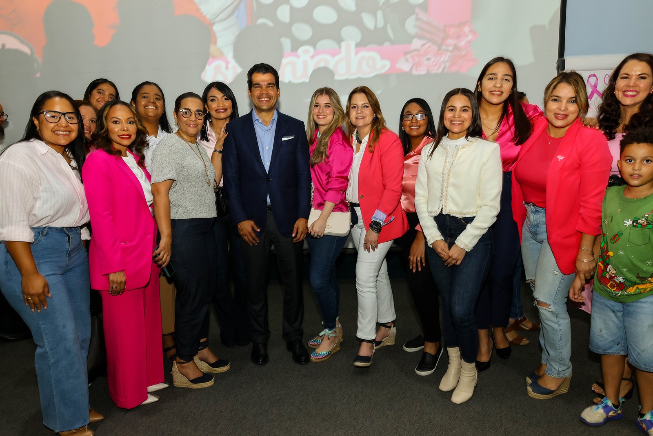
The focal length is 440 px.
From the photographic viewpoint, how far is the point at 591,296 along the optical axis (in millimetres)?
2666

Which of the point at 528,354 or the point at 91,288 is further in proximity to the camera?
the point at 528,354

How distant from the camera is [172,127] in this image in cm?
393

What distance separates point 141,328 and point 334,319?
1.24 metres

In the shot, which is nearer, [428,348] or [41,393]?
[41,393]

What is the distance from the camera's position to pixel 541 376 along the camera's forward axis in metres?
2.55

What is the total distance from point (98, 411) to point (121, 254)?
984 mm

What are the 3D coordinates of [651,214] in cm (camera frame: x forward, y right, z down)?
(194, 145, -2)

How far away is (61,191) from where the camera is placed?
6.74 ft

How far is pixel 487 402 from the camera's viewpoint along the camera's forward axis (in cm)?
242

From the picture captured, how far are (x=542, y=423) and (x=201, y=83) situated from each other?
156 inches

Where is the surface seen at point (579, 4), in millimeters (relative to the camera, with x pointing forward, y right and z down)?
(4129, 2397, -2022)

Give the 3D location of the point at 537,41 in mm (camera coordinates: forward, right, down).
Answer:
(4168, 2018, -1690)

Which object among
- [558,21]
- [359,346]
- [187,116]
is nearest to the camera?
[187,116]

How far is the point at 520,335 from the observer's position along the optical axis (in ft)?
10.5

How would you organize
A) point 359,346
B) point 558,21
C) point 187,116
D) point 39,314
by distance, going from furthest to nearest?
point 558,21, point 359,346, point 187,116, point 39,314

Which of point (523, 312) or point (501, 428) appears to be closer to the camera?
point (501, 428)

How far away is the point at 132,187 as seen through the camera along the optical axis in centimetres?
225

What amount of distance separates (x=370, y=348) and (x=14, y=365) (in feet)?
8.25

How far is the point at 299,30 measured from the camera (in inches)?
167

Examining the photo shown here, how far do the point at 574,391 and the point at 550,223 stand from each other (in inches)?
41.6

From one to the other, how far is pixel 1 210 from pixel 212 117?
1.45m

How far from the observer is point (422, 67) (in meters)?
4.26
